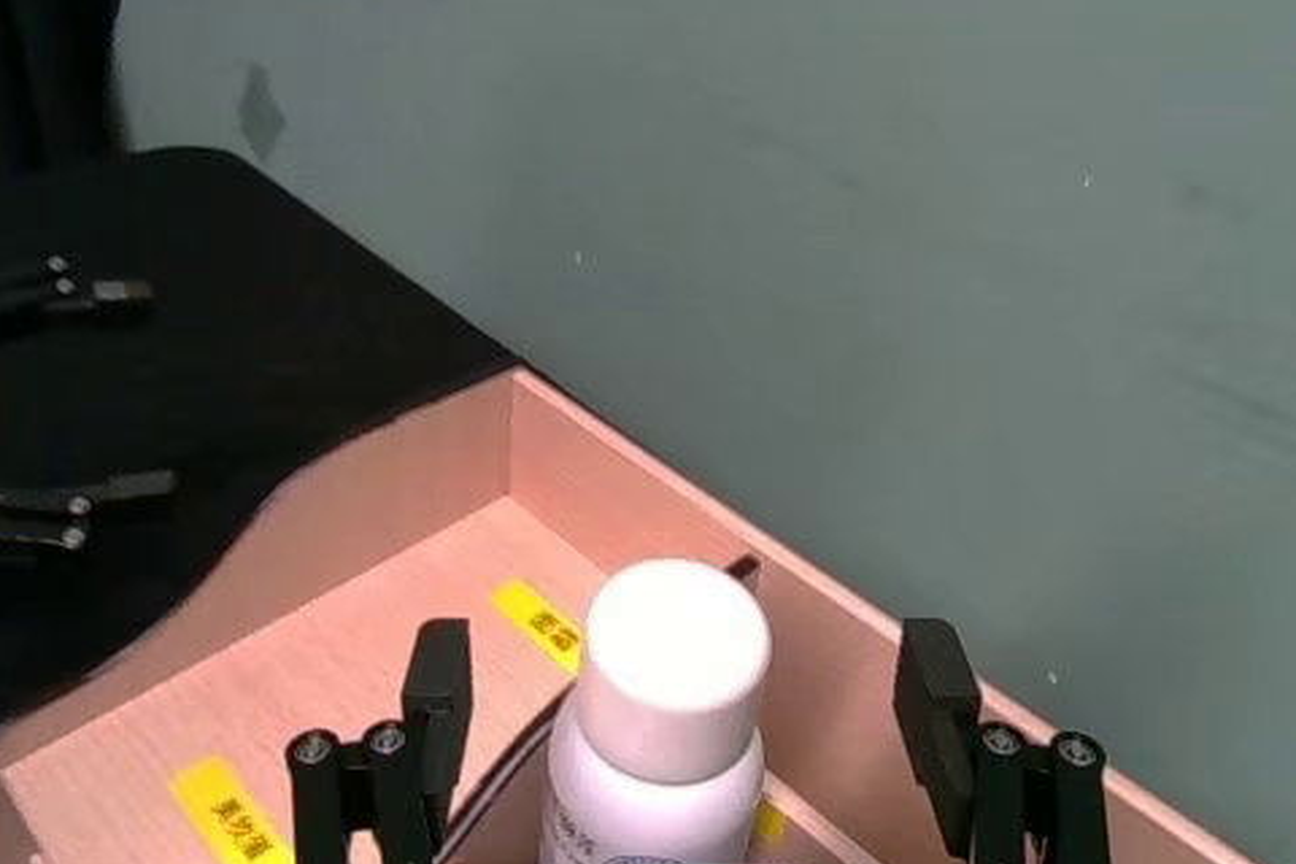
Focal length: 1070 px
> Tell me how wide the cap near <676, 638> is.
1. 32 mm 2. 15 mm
1
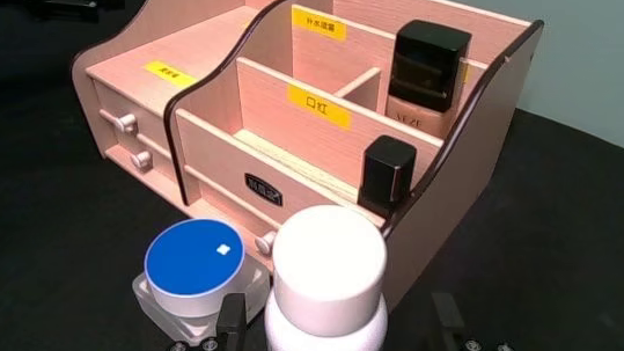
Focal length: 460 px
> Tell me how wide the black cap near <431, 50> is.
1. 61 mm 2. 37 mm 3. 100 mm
2
